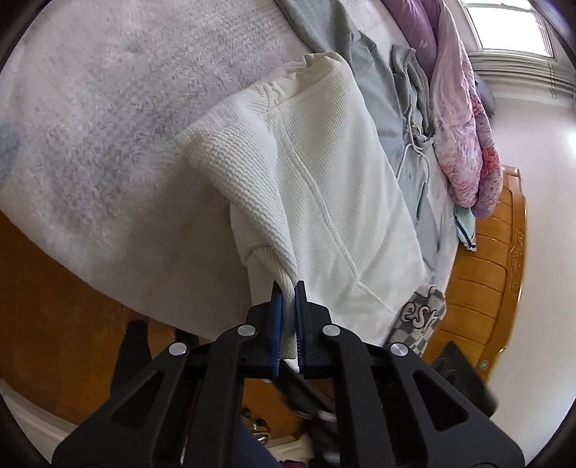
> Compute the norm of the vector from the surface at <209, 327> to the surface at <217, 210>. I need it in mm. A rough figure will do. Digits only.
124
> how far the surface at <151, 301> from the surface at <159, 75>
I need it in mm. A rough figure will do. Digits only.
209
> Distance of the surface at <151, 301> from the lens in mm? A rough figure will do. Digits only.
168
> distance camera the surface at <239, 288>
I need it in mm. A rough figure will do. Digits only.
216
